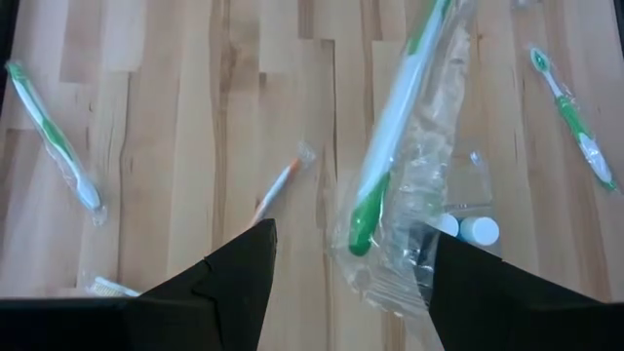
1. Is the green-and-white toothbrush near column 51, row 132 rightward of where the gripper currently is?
No.
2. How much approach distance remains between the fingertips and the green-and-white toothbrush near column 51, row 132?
Roughly 22.0 centimeters.
